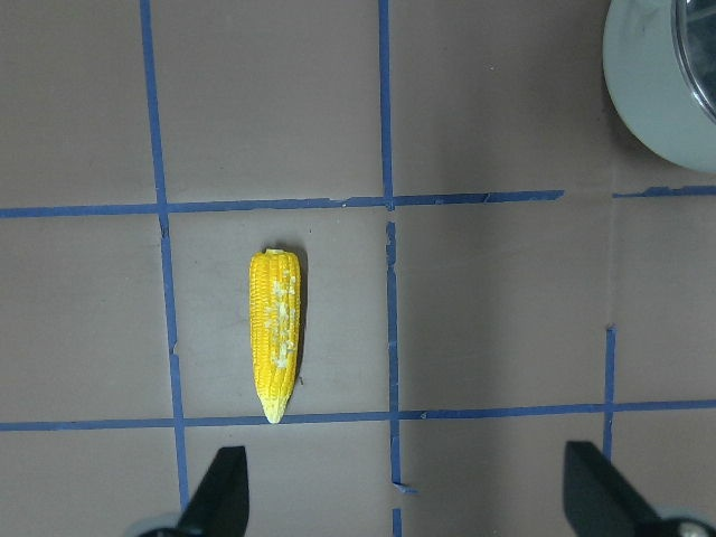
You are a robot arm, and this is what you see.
Query: how far is the corn at (274, 273) from the lid at (695, 16) in real life
(Unit: centimetres) Leave out the unit.
Result: 40.8
Query: I'm about to grab the corn. How wide is it, in centimetres? Leave out the unit.
Result: 4.7
Query: Need the corn's length. (Unit: centimetres) Leave out the unit.
Result: 18.0
Query: Farther one, the corn or the lid?
Result: corn
